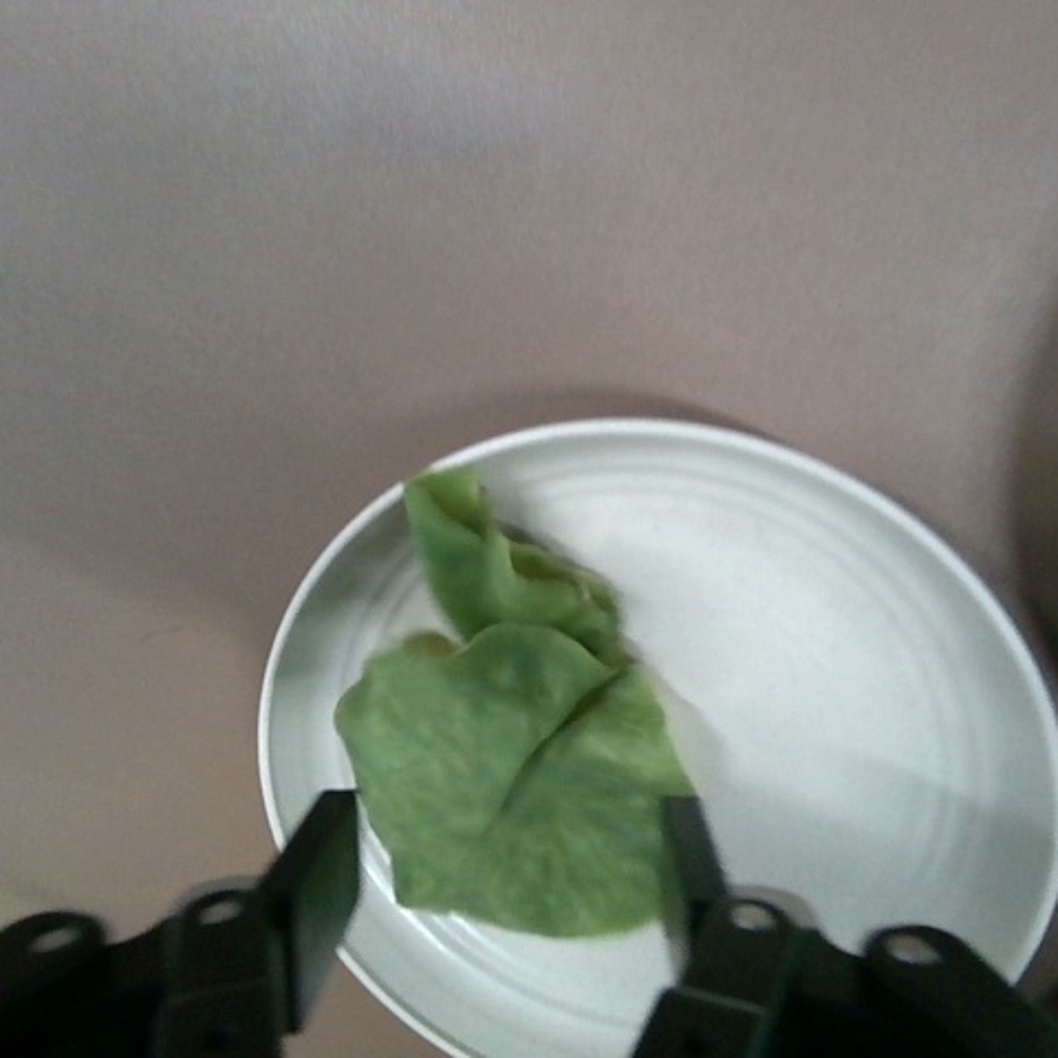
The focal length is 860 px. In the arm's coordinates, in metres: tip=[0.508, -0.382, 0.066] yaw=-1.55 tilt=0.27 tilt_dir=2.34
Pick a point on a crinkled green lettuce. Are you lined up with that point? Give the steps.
Crinkled green lettuce: pixel (514, 759)
Where the gripper would land: (558, 739)
Offset right in the picture: about -0.011 m
Offset up in the picture: about -0.008 m
Picture right, in the arm's axes = (cos(yaw), sin(yaw)) = (cos(-1.55), sin(-1.55)) = (0.021, -1.000)
Picture up, in the arm's axes = (-sin(yaw), cos(yaw)) = (1.000, 0.021)
Move = offset right * picture right + offset up * picture up = -0.011 * (0.021, -1.000) + (-0.008) * (1.000, 0.021) = (-0.008, 0.011) m
Goal = tip + move = (0.508, -0.382) + (-0.008, 0.011) = (0.500, -0.371) m
Distance to move = sqrt((-0.008)^2 + 0.011^2) = 0.014 m
Lined up (within 0.02 m)? 0.014 < 0.02, so yes
